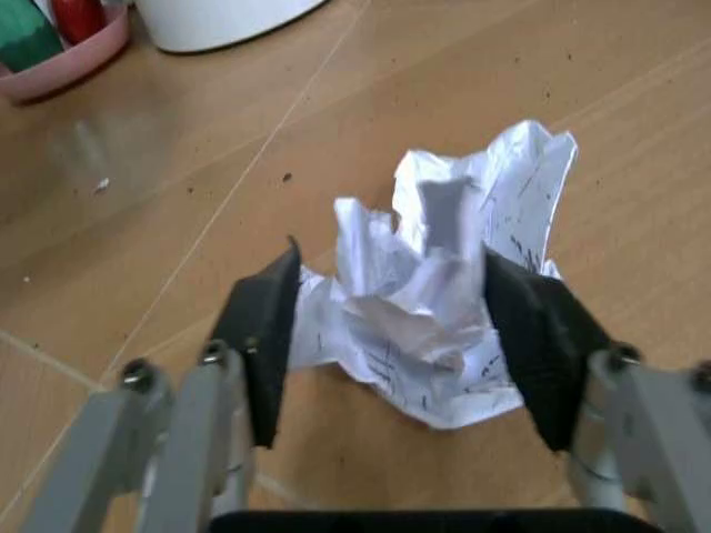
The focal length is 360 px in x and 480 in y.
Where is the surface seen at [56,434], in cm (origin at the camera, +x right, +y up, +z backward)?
(-16.7, -7.0, -20.1)

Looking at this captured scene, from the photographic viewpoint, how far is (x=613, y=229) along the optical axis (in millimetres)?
191

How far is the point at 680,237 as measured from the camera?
0.590 ft

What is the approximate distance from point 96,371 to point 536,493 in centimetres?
24.3

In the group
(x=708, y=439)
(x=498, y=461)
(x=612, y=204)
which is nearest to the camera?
(x=708, y=439)

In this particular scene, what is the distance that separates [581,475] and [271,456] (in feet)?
0.413

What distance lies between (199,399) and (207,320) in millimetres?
158

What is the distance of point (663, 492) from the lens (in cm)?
6.0

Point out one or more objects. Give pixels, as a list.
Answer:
- crumpled white paper wad (444, 289)

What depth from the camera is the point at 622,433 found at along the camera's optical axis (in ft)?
0.238

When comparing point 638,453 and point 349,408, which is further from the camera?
point 349,408

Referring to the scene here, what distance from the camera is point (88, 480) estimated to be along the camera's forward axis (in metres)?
0.063

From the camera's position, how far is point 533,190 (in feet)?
0.515

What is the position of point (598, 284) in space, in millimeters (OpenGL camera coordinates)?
(121, -5, -176)

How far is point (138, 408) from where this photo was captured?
0.260 feet

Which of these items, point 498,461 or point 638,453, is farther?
point 498,461

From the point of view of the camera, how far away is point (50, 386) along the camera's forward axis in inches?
8.75

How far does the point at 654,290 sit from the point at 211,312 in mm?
238
